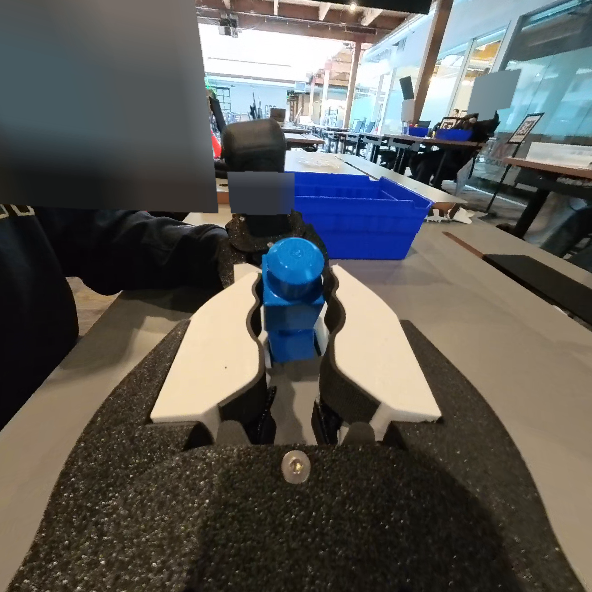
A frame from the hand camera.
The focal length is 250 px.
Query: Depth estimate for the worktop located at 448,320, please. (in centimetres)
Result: About 30.7 centimeters.
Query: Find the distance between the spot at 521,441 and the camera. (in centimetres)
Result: About 18.9 centimeters.
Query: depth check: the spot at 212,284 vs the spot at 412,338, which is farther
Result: The spot at 212,284.
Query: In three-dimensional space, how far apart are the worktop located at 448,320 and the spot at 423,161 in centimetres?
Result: About 367.5 centimeters.
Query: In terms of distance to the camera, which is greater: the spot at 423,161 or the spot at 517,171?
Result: The spot at 517,171.
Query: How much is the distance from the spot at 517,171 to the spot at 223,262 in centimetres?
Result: About 587.9 centimeters.
